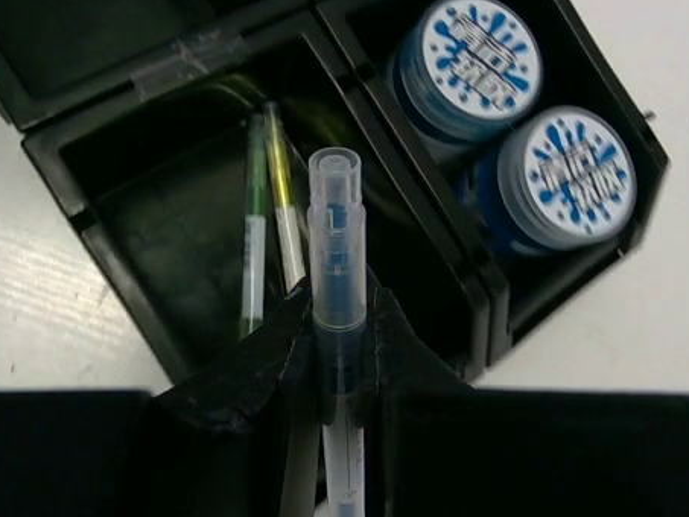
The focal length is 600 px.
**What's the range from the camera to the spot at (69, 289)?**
Roughly 27.2cm.

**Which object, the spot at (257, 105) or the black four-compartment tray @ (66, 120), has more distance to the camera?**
The spot at (257, 105) is farther.

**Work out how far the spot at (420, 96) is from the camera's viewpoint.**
Approximately 26.2cm.

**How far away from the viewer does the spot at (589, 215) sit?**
26.6cm or so.

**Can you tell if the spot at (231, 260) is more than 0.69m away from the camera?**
No

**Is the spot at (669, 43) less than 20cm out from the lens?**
No

